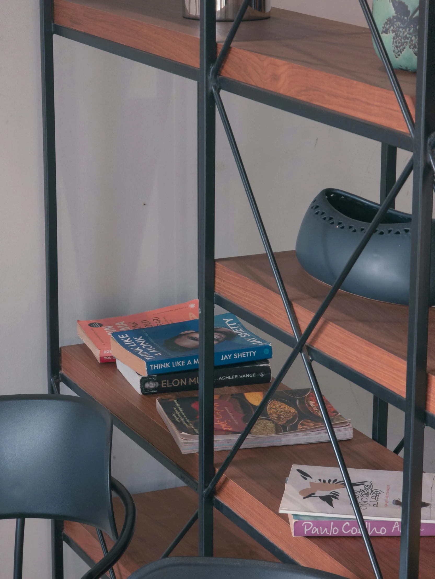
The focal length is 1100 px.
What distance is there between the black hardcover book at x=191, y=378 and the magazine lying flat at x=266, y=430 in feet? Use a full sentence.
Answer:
A string stretched from the black hardcover book at x=191, y=378 to the magazine lying flat at x=266, y=430 would measure 0.6 ft.
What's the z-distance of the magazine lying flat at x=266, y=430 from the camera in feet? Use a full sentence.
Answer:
In camera coordinates, the magazine lying flat at x=266, y=430 has a depth of 4.4 ft.
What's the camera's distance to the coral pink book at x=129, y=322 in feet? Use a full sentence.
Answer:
The estimated depth of the coral pink book at x=129, y=322 from the camera is 5.4 ft.
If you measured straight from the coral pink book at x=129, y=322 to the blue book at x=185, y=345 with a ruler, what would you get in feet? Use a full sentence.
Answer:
The blue book at x=185, y=345 lies at a distance from the coral pink book at x=129, y=322 of about 0.5 ft.
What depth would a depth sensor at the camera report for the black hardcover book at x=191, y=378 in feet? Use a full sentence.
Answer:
The scene depth at the black hardcover book at x=191, y=378 is 5.0 ft.
